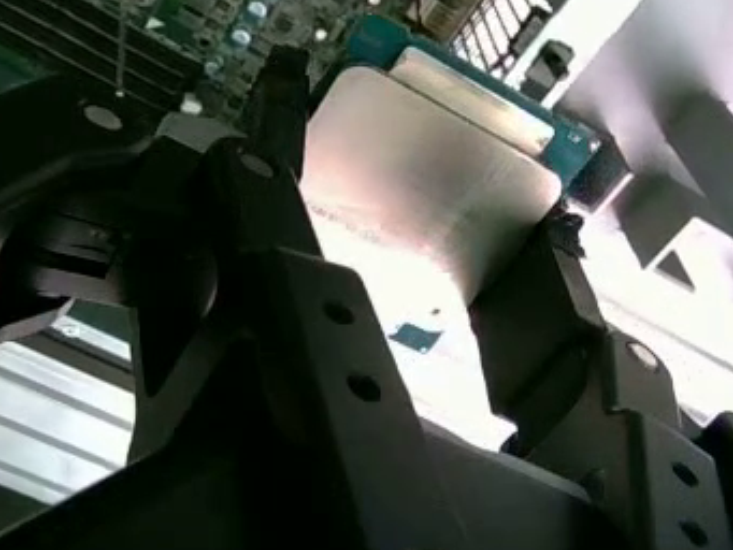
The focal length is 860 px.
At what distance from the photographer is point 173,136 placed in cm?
11.7

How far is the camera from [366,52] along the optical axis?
0.14 metres

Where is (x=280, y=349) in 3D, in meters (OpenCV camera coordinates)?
(-0.008, 0.007, 0.081)

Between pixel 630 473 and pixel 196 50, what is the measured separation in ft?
1.08

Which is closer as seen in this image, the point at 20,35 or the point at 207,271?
the point at 207,271

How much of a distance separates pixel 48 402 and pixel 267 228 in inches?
19.02

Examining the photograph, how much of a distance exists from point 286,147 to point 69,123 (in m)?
0.03

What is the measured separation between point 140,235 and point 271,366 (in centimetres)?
3.2

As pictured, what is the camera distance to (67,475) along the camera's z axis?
1.875 ft

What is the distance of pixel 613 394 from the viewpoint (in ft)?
0.36

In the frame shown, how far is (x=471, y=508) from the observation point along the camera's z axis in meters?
0.08

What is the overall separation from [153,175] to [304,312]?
0.117 ft

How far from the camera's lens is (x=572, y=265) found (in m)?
0.14

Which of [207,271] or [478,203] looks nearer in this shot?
[207,271]

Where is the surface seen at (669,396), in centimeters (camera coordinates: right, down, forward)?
(4.0, 1.6, 11.5)

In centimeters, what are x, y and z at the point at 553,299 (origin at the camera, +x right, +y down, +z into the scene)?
(2.9, 0.4, 13.4)

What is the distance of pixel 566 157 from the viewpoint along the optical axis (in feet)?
0.49

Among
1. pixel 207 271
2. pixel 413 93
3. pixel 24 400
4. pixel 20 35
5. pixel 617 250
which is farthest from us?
pixel 24 400

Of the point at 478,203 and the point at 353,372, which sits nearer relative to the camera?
the point at 353,372

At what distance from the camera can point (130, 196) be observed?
102 millimetres

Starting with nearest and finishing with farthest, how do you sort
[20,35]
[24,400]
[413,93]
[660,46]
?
[413,93]
[20,35]
[660,46]
[24,400]

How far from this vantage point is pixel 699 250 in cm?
46.5
